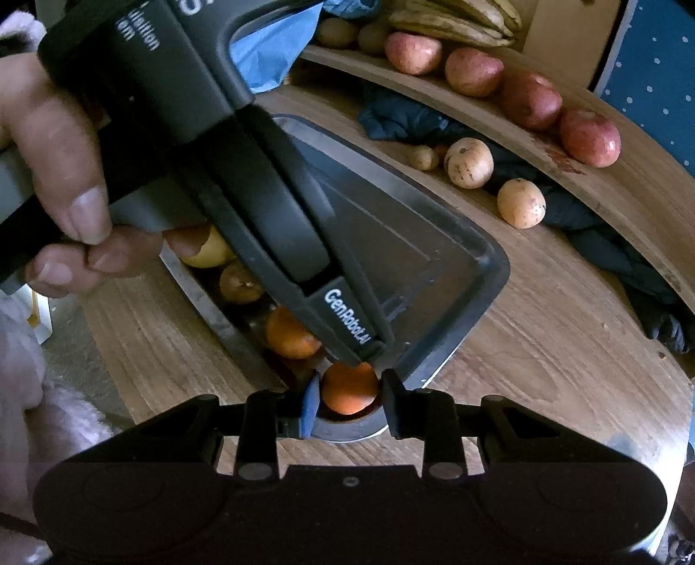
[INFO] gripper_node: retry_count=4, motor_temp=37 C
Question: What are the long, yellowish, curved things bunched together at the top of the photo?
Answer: They look like a bunch of bananas.

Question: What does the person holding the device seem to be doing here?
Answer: They seem to be using a hand-held gripper to pick up or place a round orange fruit at the edge of a dark tray.

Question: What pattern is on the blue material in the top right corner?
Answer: Small white dots

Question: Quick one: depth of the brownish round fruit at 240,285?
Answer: Roughly 183mm.

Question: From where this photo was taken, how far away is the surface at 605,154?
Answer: Maybe 213mm.

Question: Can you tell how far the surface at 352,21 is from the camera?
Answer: Looks like 326mm.

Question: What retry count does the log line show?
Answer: The log line shows a retry count of 4.

